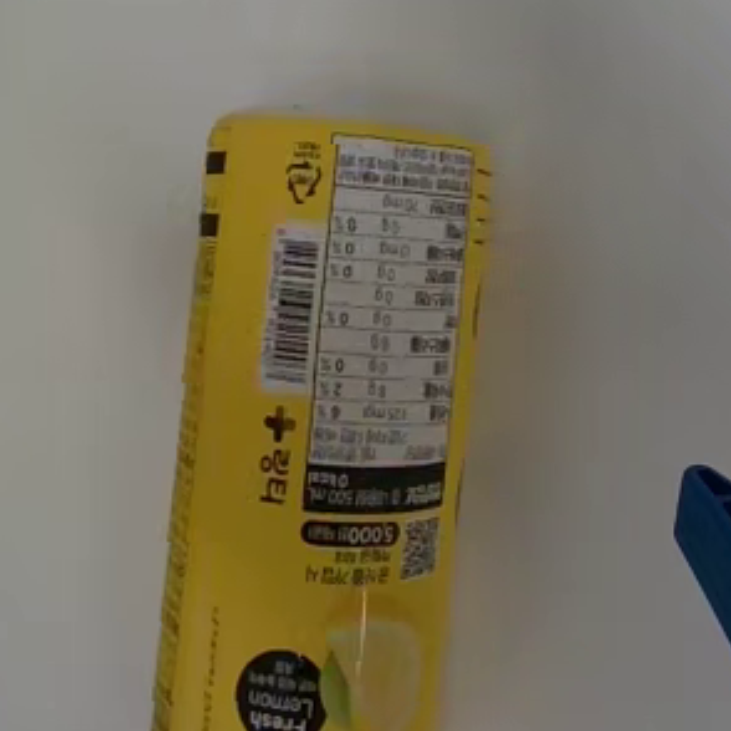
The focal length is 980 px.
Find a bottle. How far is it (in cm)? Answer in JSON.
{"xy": [336, 314], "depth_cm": 18.7}
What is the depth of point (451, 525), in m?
0.206
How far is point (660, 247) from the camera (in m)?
0.220
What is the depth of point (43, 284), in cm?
30.2
